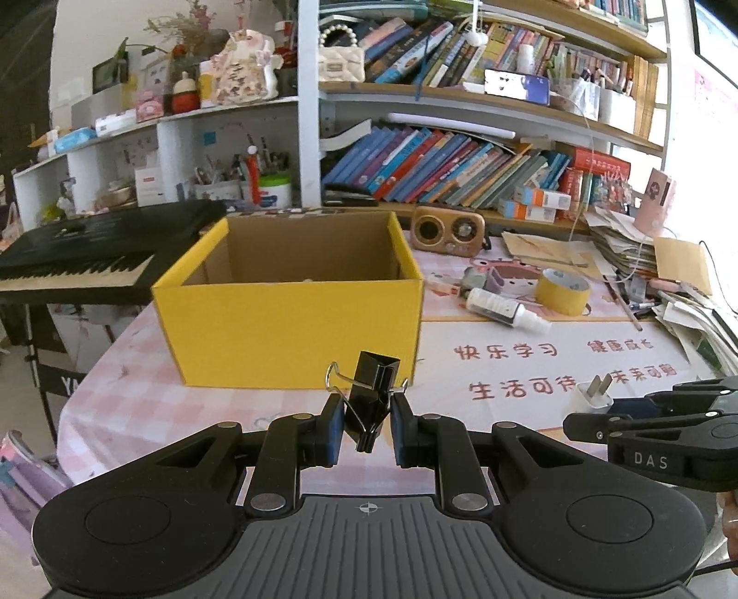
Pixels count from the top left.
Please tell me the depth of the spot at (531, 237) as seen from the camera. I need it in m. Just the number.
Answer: 0.717
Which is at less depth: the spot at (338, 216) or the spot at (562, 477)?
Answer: spot at (562, 477)
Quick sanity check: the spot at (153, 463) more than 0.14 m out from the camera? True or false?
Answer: false
